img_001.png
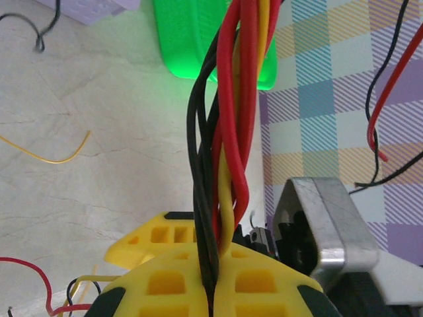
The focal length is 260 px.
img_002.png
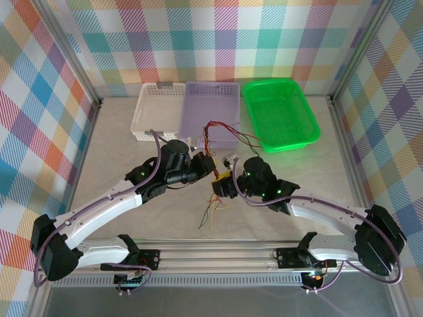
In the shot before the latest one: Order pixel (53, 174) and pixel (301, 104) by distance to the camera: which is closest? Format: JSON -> {"estimate": "pixel (53, 174)"}
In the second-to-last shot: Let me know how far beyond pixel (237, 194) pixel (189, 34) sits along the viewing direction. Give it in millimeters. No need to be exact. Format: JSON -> {"estimate_mm": 257}
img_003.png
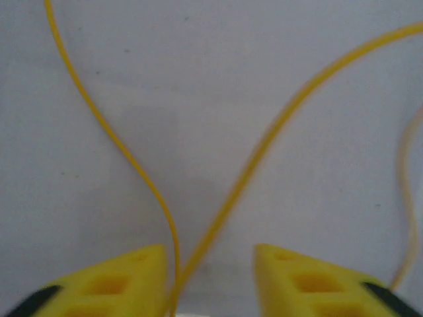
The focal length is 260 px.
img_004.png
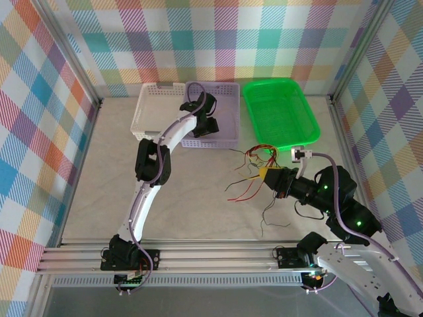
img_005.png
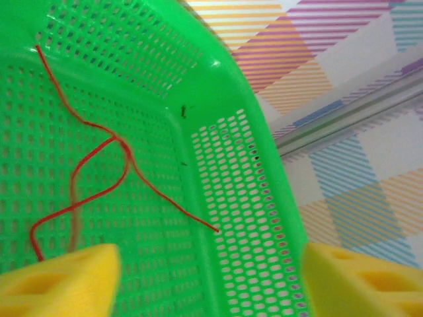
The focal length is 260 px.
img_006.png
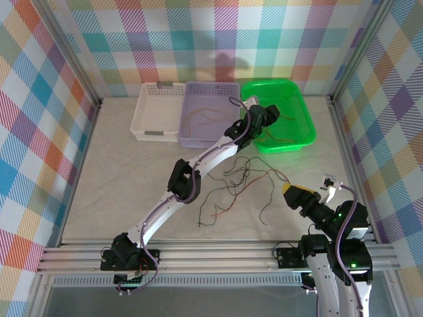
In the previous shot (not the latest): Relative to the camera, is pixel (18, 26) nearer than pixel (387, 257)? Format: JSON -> {"estimate": true}
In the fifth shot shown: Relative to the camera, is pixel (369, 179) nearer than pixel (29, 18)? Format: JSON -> {"estimate": false}
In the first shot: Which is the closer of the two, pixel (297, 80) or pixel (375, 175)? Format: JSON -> {"estimate": "pixel (375, 175)"}
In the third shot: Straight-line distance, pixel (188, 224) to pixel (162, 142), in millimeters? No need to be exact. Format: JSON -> {"estimate_mm": 36}
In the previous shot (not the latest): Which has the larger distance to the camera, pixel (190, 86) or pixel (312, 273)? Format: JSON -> {"estimate": "pixel (190, 86)"}
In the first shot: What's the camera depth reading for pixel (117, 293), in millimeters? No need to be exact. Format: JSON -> {"estimate_mm": 61}
